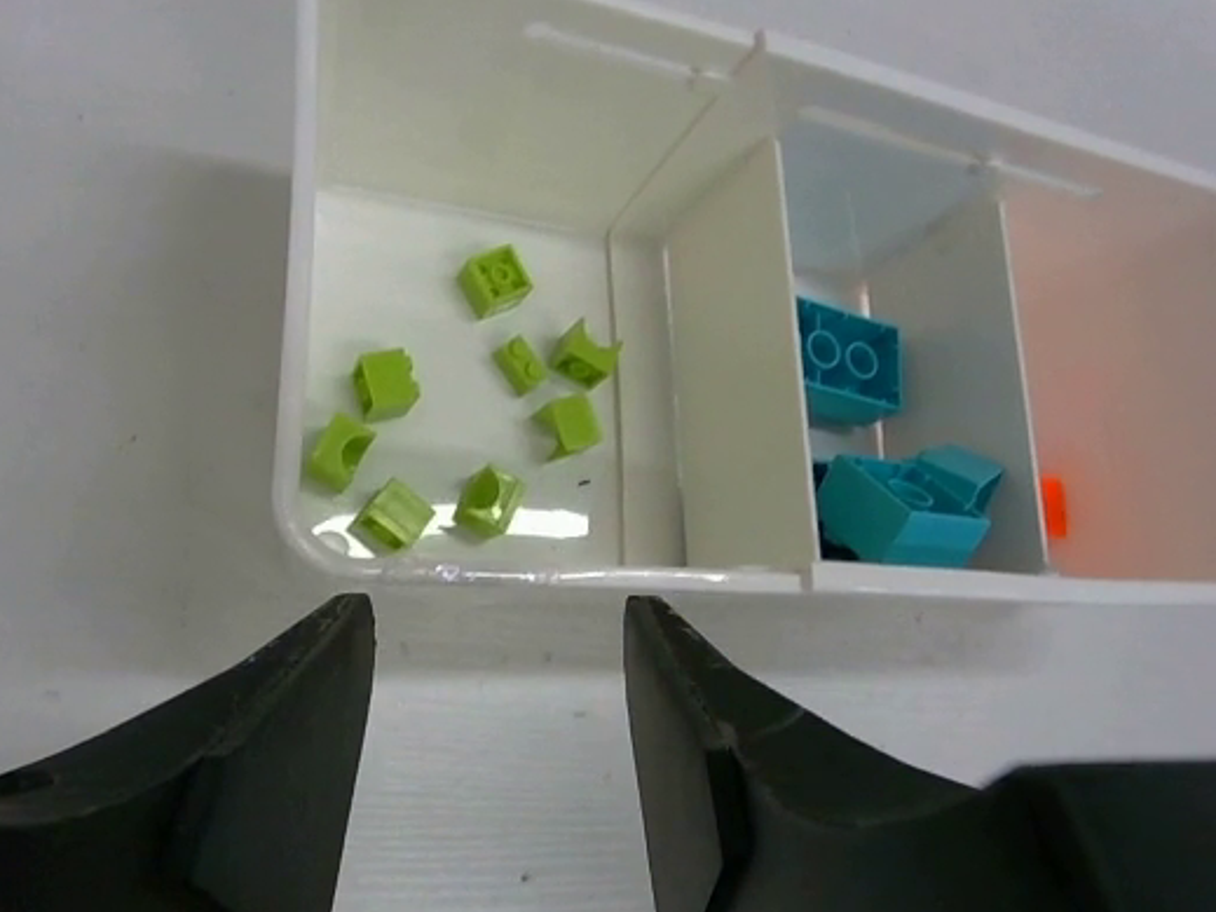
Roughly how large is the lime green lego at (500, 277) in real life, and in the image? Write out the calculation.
Physical size ~ 2.0 cm
Endpoints: (467, 294), (522, 267)
Apparent size = sqrt((522 - 467)**2 + (294 - 267)**2) = 61 px
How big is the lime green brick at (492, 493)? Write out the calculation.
Physical size ~ 1.9 cm
Endpoints: (473, 531), (503, 473)
Apparent size = sqrt((503 - 473)**2 + (531 - 473)**2) = 65 px
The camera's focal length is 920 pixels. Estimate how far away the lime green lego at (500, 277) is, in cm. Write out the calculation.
Distance = focal length * physical size / apparent size = 920 * 2.0 / 61 = 30.2 cm
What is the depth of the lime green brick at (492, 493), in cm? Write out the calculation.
Distance = focal length * physical size / apparent size = 920 * 1.9 / 65 = 26.9 cm
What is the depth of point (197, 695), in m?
0.099
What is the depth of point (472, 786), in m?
0.259
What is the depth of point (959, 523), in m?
0.239
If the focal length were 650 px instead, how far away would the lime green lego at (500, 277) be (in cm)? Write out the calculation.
Distance = focal length * physical size / apparent size = 650 * 2.0 / 61 = 21.3 cm
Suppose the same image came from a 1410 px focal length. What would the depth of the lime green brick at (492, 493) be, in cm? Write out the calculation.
Distance = focal length * physical size / apparent size = 1410 * 1.9 / 65 = 41.2 cm
